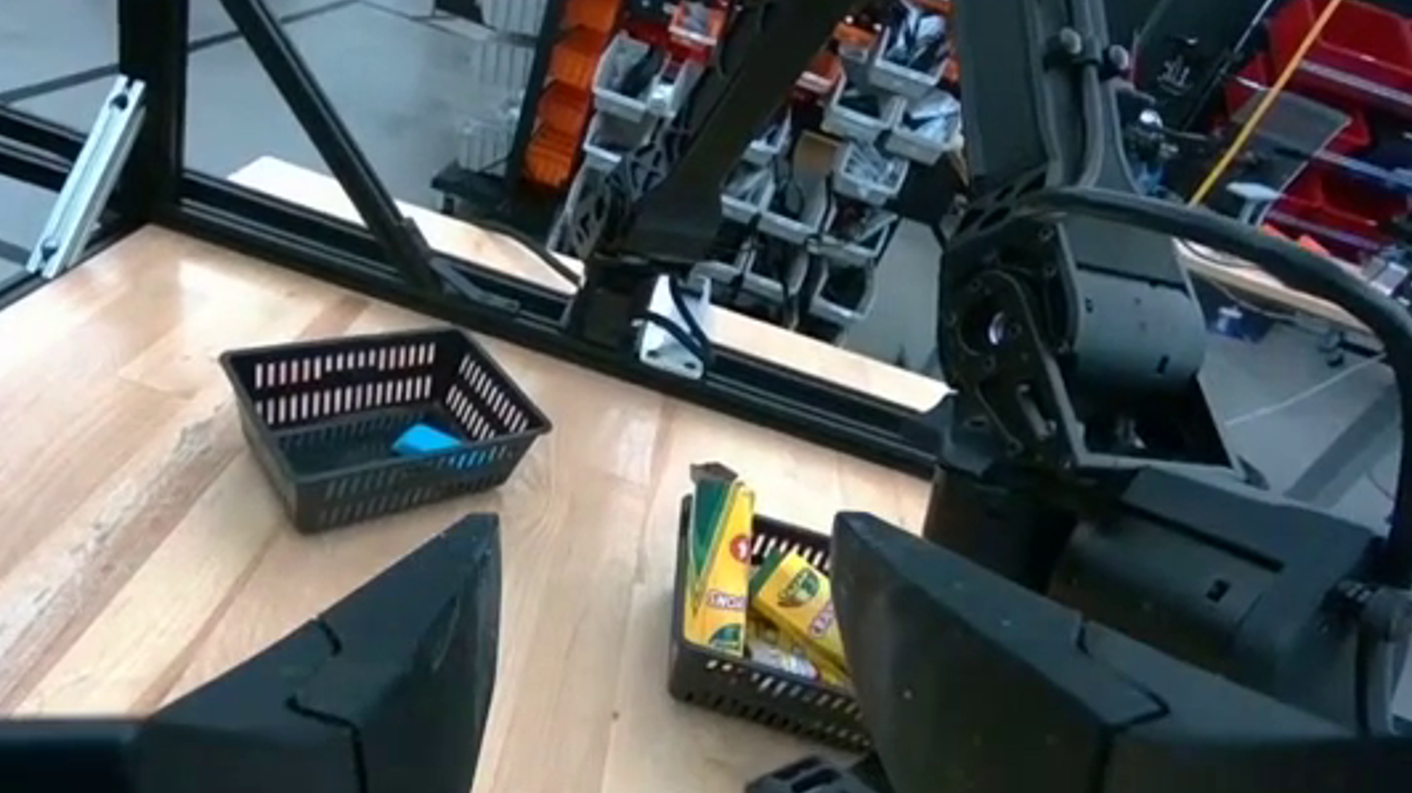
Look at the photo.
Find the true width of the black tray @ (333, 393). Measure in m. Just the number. 0.154
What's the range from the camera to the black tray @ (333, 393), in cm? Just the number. 51.5
